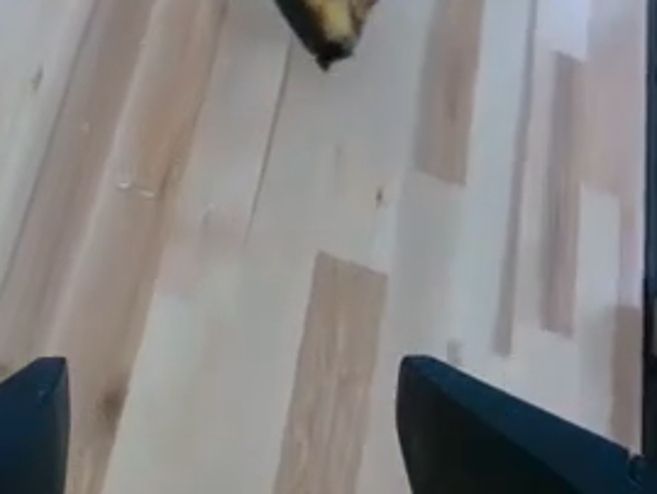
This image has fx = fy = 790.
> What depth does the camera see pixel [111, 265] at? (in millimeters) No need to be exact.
approx. 408 millimetres
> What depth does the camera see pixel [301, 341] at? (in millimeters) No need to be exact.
approx. 448 millimetres
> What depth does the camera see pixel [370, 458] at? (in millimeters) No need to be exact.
approx. 444 millimetres
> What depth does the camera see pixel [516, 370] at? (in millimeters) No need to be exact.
approx. 511 millimetres
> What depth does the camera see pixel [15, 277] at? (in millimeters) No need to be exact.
approx. 382 millimetres
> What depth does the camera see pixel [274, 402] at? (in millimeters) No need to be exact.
approx. 428 millimetres
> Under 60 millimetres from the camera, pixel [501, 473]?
no
